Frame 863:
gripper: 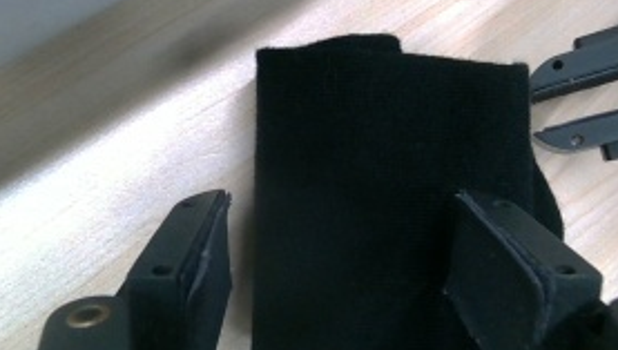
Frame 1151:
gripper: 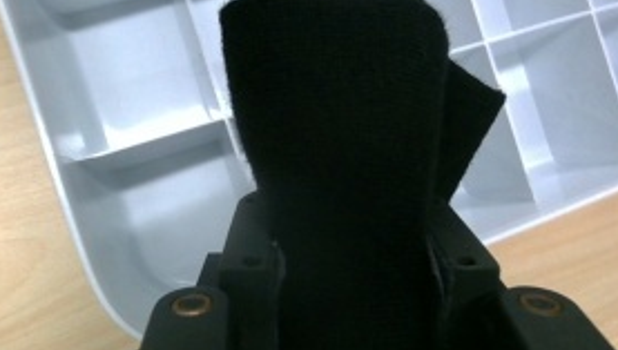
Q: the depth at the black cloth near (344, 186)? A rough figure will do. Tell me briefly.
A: Estimated at 8 centimetres.
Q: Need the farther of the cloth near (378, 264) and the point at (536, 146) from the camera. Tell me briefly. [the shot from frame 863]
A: Farther: the point at (536, 146)
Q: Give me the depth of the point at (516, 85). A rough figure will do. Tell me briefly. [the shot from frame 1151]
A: About 29 centimetres.
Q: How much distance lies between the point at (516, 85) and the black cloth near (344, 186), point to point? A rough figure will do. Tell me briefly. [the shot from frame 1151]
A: It comes to 24 centimetres.
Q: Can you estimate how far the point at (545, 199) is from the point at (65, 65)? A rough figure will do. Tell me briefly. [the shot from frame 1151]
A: I get 22 centimetres.
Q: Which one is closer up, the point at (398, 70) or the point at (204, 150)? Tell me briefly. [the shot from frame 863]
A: The nearer one is the point at (398, 70).
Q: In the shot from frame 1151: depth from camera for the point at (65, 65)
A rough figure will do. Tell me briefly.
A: I'd say 21 centimetres.
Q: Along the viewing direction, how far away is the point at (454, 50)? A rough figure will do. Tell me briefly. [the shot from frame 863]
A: Roughly 17 centimetres.
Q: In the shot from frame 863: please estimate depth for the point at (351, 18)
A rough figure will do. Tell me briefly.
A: About 15 centimetres from the camera.
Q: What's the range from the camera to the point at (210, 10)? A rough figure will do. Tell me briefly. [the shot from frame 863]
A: About 14 centimetres.
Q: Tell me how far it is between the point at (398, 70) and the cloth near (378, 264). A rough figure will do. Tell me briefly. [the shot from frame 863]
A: roughly 4 centimetres
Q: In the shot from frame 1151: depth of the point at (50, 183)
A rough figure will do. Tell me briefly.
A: Somewhere near 22 centimetres.
